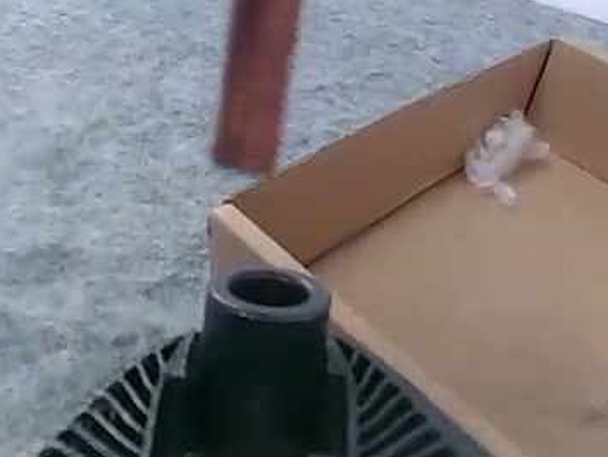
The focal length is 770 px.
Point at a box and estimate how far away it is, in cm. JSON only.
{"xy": [546, 280], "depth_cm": 22.7}
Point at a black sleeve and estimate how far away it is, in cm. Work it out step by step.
Position in the image: (257, 368)
Edges: (190, 395), (328, 395)
Size in pixels = 328 - 190 = 138 px
True size ~ 2.1 cm
Distance = focal length * true size / size in pixels = 770 * 2.1 / 138 = 11.7 cm
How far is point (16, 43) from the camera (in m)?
0.303
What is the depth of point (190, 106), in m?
0.282
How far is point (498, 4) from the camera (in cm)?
41.9
